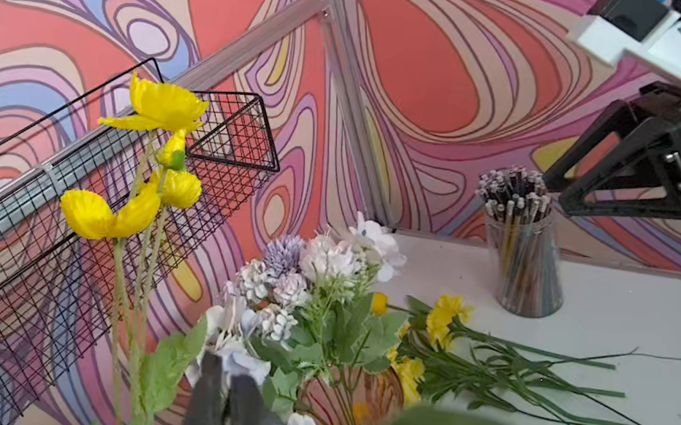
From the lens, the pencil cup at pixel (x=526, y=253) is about 29.7 in away.
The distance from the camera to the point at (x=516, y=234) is 29.2 in.
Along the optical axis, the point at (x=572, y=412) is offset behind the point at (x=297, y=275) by 8.5 in.
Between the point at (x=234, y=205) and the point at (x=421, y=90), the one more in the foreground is the point at (x=234, y=205).
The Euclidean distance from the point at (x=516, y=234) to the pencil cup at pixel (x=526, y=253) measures 1.2 in.
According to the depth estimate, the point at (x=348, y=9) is 33.8 in from the camera.
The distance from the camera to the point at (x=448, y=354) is 29.5 in.
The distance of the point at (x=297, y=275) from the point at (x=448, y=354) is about 13.8 in.
